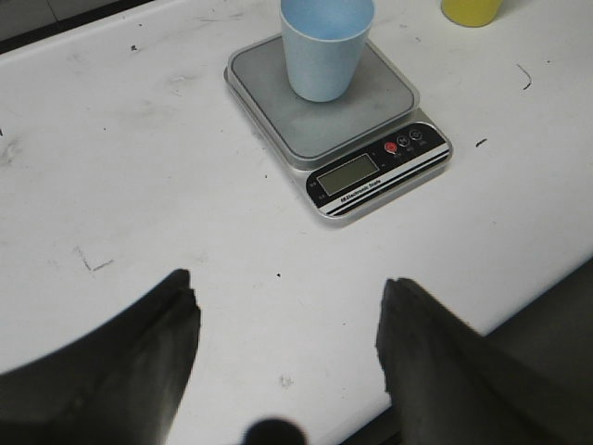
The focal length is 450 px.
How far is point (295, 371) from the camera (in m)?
0.34
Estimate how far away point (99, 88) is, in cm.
46.3
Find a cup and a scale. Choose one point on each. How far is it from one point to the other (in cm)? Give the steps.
Cup: at (324, 31), depth ≈ 41.0 cm
Scale: at (355, 150), depth ≈ 41.1 cm
Gap in the image plane ≈ 11.0 cm
Depth gap = 41.1 − 41.0 = 0.1 cm
Distance = √(gap in the image plane² + depth gap²) = √(11.0² + 0.1²) = 11.0 cm
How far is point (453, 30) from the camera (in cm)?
52.3
